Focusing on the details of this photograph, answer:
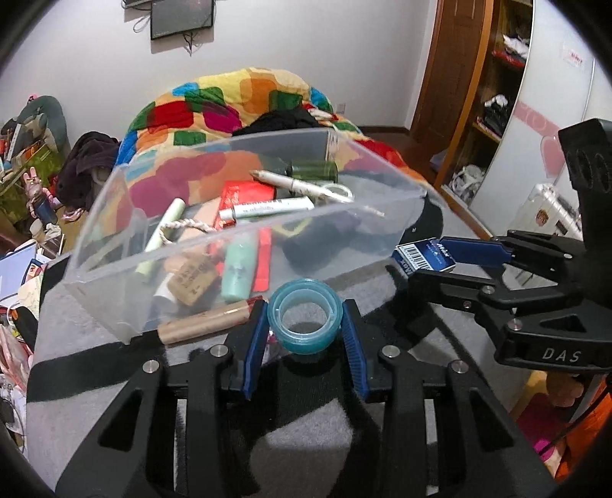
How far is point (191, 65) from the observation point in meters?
1.044

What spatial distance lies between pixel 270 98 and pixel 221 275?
812mm

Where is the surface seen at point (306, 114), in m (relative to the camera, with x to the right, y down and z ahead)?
(0.002, -0.453, 0.715)

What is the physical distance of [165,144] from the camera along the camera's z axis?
51.5 centimetres

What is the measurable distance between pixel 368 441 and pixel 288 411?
51mm

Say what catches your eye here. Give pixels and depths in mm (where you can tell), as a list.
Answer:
- teal tape roll (306, 340): 106 mm
- red band (262, 268)
- box (425, 255): 140 mm

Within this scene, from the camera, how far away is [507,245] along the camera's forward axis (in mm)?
123

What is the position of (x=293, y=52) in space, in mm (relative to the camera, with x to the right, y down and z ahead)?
(-91, -1391, 1252)

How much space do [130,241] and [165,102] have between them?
26.32 inches

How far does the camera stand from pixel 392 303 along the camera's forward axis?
173mm

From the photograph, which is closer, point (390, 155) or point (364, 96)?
point (390, 155)

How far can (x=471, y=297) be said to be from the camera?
3.64 inches

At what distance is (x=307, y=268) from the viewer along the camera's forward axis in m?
0.166

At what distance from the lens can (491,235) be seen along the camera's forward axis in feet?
3.478

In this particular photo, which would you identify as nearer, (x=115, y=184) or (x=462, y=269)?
(x=115, y=184)

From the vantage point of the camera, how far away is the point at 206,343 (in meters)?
0.141

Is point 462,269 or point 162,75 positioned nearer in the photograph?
point 462,269

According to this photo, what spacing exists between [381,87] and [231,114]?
5.705 feet
